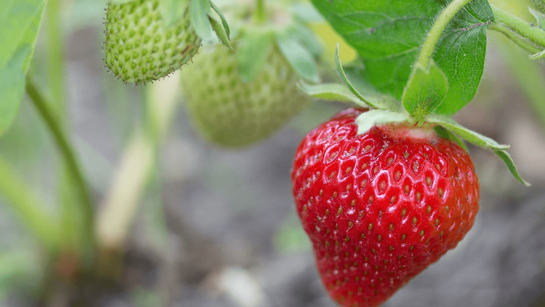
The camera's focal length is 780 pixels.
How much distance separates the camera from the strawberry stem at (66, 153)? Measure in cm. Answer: 17.6 centimetres.
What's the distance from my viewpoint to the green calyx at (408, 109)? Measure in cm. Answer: 12.7 centimetres.
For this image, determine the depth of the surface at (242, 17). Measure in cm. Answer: 17.6 centimetres.
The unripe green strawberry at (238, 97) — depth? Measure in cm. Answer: 17.4 centimetres.
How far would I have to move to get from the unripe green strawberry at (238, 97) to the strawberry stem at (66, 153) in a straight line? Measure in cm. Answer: 4.1 centimetres.
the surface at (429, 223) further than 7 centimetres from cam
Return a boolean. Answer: True
